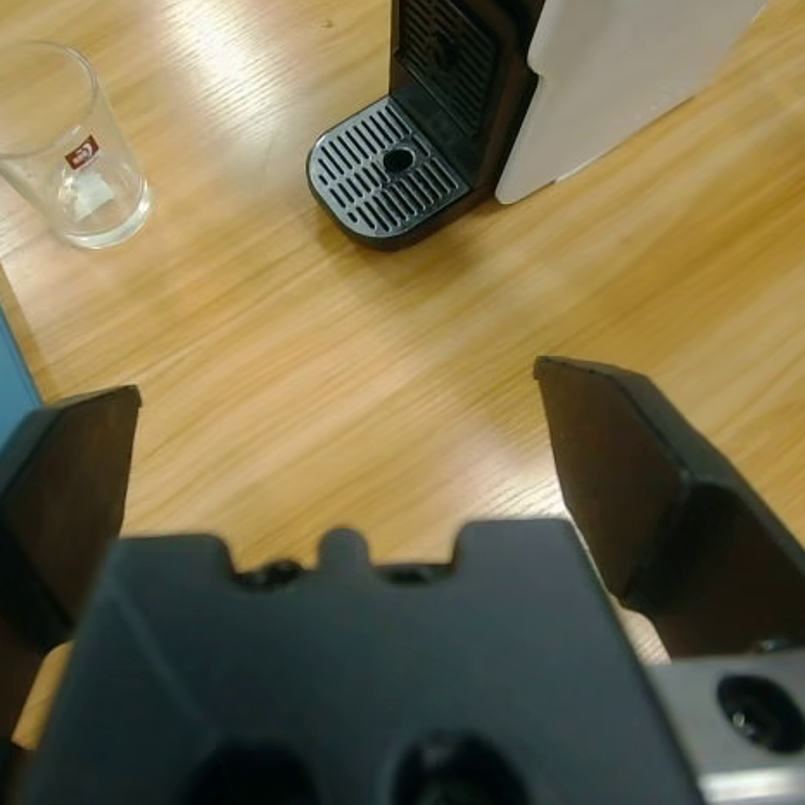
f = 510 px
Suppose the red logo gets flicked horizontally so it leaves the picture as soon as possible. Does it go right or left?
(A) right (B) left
B
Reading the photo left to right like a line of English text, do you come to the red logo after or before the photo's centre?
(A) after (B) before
B
